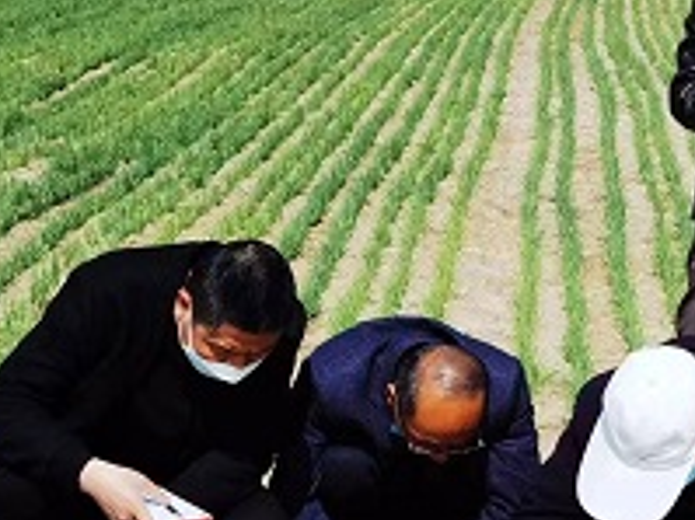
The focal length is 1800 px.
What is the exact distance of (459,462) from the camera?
14.1ft

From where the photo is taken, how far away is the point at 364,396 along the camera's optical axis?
4303mm

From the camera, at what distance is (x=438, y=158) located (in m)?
11.7

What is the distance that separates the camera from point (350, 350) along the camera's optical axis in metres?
4.41

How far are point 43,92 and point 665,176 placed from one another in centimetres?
596

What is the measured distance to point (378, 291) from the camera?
8458 millimetres

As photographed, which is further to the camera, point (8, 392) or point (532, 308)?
point (532, 308)

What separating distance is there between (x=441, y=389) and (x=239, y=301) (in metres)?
0.45

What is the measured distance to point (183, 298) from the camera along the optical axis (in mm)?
4023

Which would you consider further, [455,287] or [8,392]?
[455,287]

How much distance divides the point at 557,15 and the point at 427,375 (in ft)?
62.1

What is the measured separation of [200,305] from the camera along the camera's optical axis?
3.88 meters

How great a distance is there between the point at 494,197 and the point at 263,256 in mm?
6979

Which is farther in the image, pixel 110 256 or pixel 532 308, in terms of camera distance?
pixel 532 308

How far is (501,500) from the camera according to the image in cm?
431

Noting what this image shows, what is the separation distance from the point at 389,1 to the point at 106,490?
20.5 m

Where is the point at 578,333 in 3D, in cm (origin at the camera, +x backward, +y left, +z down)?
(-735, -94, 30)

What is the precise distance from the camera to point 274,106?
14.3m

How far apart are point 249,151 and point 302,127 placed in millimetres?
1116

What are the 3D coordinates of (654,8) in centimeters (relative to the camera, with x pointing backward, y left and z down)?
(-2315, -396, -328)

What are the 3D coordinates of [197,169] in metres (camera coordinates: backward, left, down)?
(-11.54, 0.90, -0.56)
